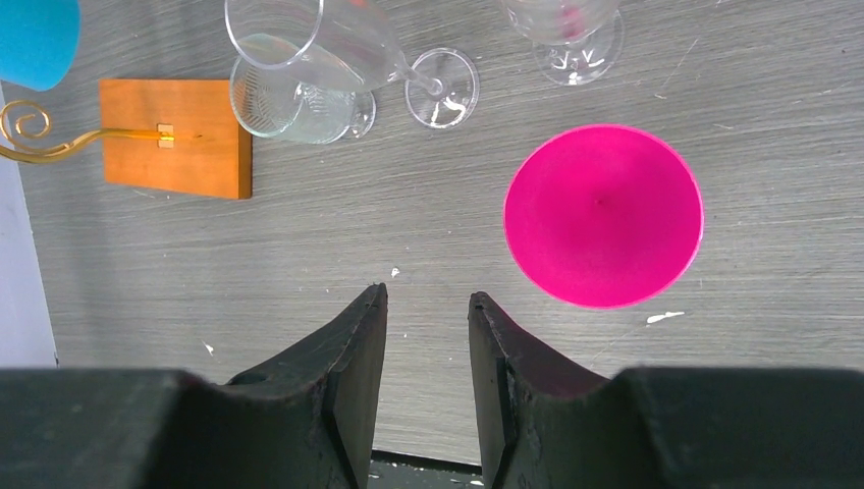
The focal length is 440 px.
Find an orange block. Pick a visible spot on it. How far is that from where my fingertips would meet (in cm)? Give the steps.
Where the fingertips would meet: pixel (425, 295), depth ≈ 14.9 cm
Orange block: pixel (202, 167), depth ≈ 46.8 cm
Ahead = object depth - fingertip depth = 46.8 - 14.9 = 31.9 cm
Right of the fingertips ≈ -24.6 cm
Down from the fingertips ≈ -10.0 cm
Distance = √(ahead² + right² + down²) = √(31.9² + (-24.6)² + (-10.0)²) = 41.5 cm
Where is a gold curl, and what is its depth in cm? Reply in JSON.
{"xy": [28, 155], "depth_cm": 37.0}
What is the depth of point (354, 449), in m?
0.086
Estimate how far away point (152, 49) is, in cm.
49.8
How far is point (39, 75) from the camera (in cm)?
29.4
